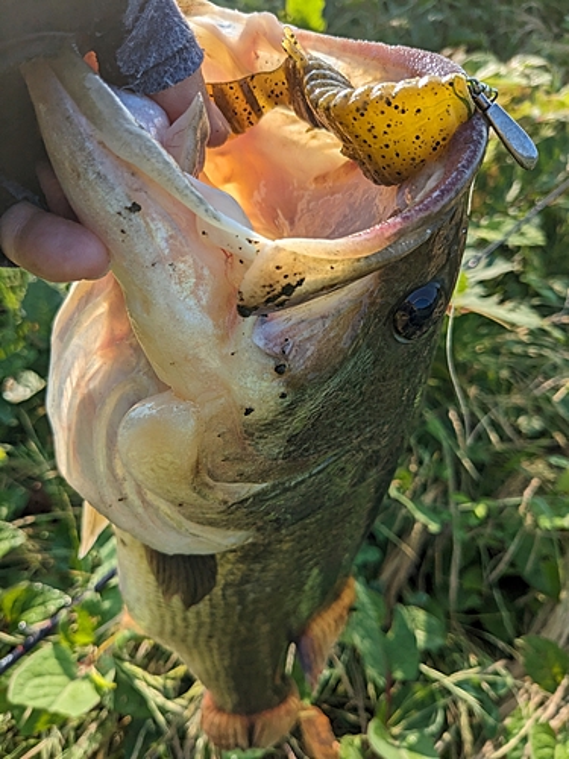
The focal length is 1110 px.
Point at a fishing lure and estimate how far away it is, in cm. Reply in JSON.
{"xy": [372, 113], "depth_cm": 28.1}
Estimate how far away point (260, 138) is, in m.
0.366
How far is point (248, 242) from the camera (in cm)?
27.2
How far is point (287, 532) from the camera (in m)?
0.347
